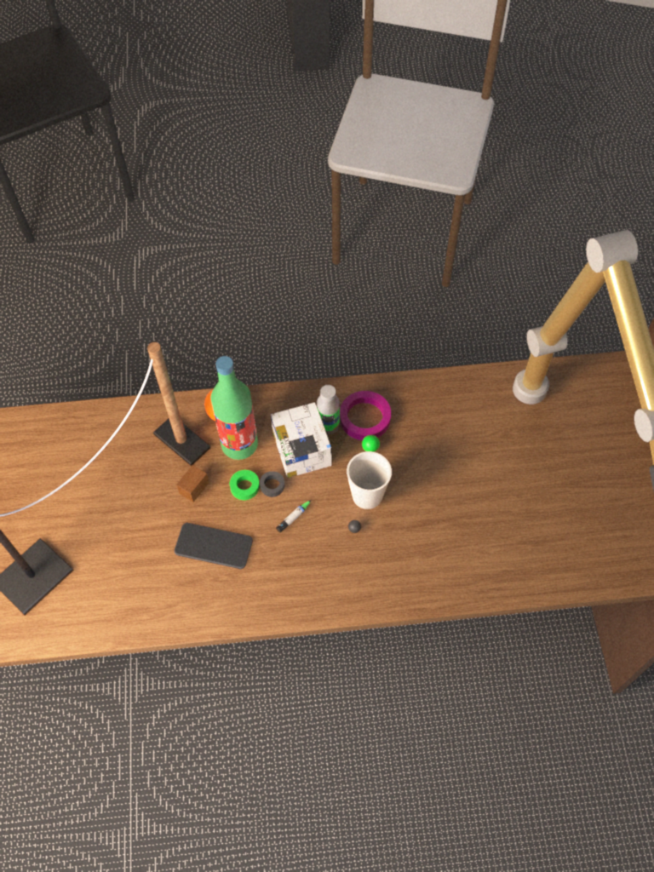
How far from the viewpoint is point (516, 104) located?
3529mm

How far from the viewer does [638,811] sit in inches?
90.86

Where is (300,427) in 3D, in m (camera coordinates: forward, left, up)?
(1.860, 0.054, 0.018)

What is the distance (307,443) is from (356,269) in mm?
1435

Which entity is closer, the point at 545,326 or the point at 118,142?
the point at 545,326

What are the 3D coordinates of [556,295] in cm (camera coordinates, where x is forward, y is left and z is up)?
(308.6, -76.3, 46.5)

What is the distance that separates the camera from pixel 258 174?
3363 mm

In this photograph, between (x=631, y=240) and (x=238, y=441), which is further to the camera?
(x=238, y=441)

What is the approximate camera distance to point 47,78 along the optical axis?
294.8 cm

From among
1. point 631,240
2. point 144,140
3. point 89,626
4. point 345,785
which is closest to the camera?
point 631,240

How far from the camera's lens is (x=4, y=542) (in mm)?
1622

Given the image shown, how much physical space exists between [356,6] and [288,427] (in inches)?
103.56

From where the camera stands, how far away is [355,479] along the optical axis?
6.070 feet

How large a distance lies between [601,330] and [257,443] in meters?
1.545

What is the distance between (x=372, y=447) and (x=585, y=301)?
52.3 centimetres

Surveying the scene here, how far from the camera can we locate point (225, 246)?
10.503 feet

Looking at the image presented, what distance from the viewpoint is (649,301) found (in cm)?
307.1
